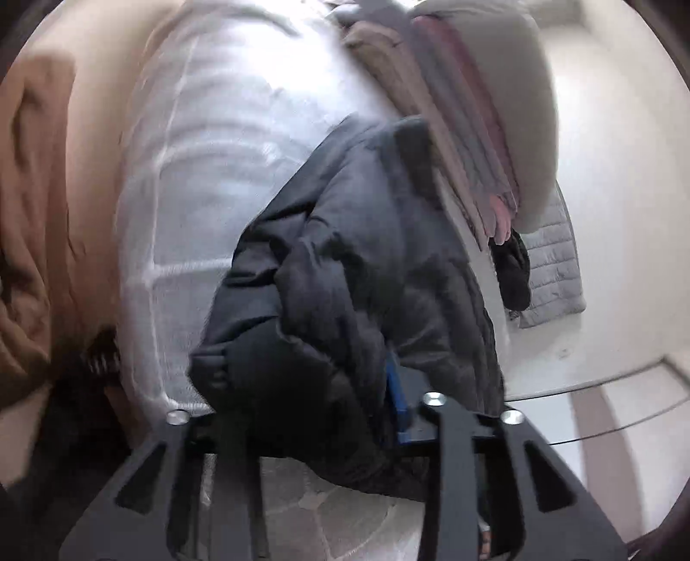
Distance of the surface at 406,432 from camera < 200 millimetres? Yes
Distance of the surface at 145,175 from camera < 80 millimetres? No
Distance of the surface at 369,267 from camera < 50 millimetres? No
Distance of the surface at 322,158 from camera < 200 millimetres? Yes
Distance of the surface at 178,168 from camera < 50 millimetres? No
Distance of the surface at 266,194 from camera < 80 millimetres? No
